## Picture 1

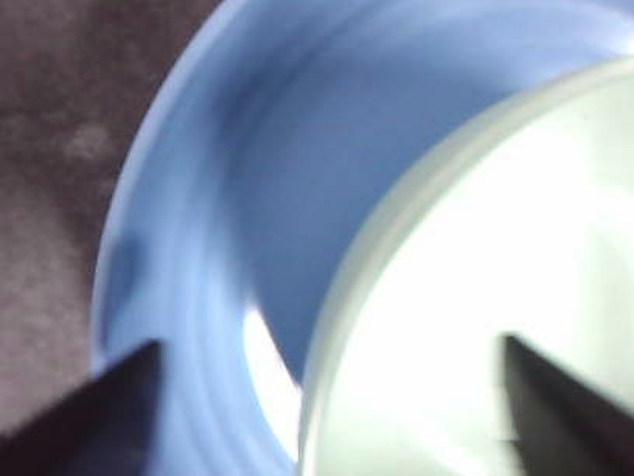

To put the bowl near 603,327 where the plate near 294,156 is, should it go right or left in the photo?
left
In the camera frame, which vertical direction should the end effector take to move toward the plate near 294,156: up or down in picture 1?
up
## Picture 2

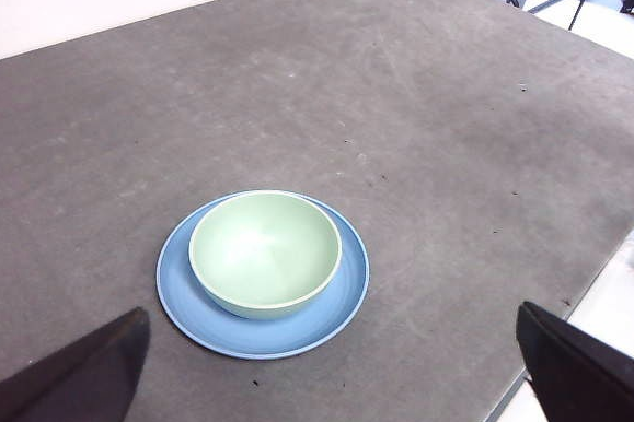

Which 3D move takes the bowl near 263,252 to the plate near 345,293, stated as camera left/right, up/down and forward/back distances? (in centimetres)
8.5 cm right, 3.7 cm down and 3.3 cm back
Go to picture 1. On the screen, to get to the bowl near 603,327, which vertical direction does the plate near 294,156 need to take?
down
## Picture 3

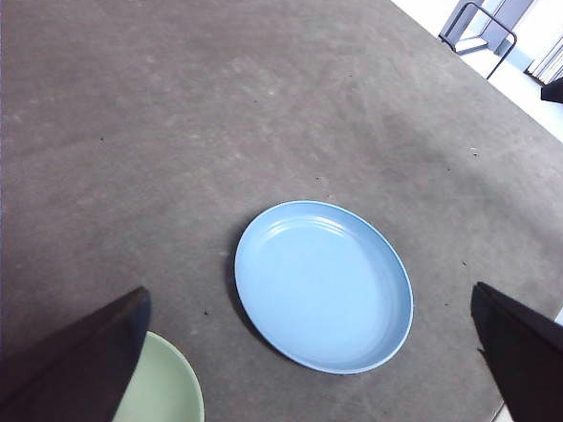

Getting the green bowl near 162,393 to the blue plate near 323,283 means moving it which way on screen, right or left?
right
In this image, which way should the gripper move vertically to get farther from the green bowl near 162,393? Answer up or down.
up
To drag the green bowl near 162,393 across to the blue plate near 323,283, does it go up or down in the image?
up
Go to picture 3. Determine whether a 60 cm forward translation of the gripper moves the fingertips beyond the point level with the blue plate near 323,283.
yes
